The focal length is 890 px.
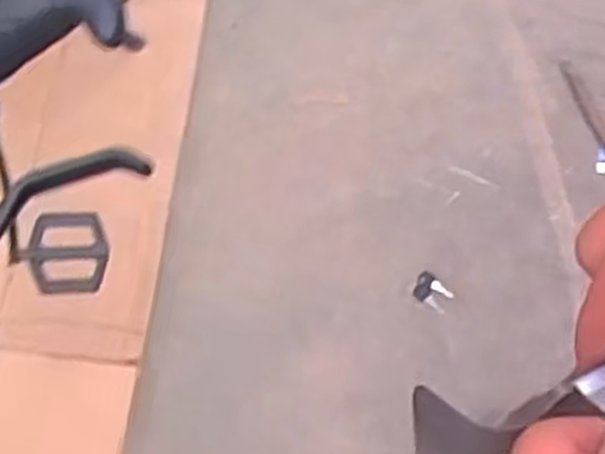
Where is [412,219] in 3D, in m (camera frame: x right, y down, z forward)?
(0.153, -0.011, 1.242)

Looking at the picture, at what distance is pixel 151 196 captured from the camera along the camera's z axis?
1226 mm

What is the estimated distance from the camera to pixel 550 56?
129.2cm

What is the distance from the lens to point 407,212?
1.243 m

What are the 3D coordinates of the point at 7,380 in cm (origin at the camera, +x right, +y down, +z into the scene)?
(-37.5, 19.4, 113.9)

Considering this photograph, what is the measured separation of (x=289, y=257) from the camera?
122.7cm

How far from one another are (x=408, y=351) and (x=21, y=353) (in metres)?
0.509

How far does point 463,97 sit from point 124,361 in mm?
604

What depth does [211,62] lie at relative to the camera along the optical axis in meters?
1.279

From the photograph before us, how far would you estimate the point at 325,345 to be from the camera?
1.214 m

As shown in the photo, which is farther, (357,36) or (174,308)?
(357,36)

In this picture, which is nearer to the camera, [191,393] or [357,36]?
[191,393]

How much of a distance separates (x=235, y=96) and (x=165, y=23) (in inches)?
6.05

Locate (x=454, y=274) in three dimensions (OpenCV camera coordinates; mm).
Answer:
(209, 64, 1227)

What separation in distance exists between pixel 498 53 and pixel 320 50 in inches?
10.34

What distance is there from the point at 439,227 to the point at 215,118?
35.0cm

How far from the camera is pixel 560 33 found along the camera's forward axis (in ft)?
4.253

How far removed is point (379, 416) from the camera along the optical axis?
1212 millimetres

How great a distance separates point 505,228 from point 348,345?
10.69 inches

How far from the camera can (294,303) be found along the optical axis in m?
1.218
